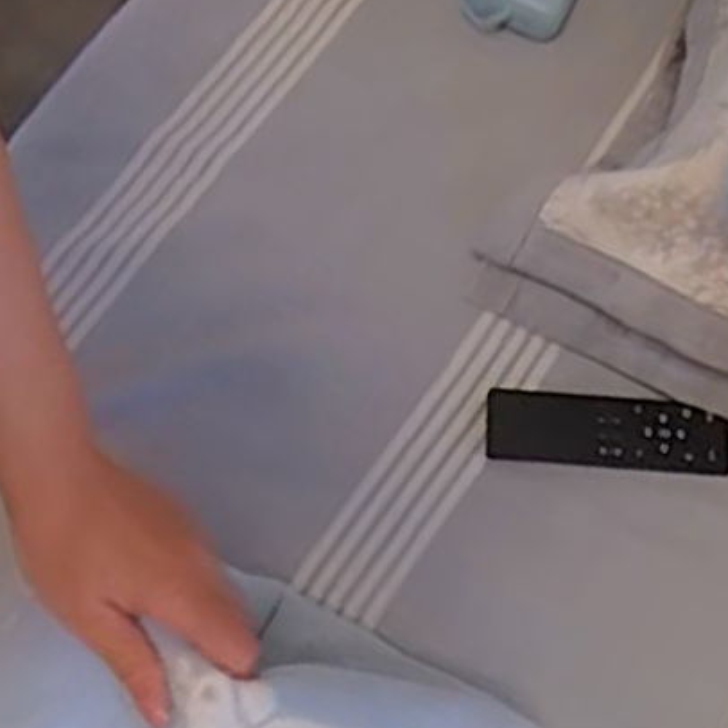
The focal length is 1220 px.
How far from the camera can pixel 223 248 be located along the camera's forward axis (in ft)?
2.468

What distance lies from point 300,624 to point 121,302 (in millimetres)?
217

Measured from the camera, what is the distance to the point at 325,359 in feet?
2.371

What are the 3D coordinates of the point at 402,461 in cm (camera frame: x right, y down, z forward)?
(2.2, 5.5, 69.7)

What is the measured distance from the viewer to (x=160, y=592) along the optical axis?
1.628 feet

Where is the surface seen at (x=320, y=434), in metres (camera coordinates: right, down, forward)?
(-0.025, 0.040, 0.698)

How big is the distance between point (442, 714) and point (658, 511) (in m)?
0.178

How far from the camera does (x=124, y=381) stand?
2.265 ft

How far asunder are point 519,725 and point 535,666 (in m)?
0.068

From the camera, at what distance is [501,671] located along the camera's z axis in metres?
0.645

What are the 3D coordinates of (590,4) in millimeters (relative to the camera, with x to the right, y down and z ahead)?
(173, -274, 918)

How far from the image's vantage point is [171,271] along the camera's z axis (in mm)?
736

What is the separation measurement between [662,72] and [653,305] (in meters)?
0.210

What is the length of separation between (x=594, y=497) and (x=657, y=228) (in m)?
0.153

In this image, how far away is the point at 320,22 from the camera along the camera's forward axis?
0.801 m

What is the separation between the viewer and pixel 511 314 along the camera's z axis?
73.4cm

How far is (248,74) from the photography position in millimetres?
784
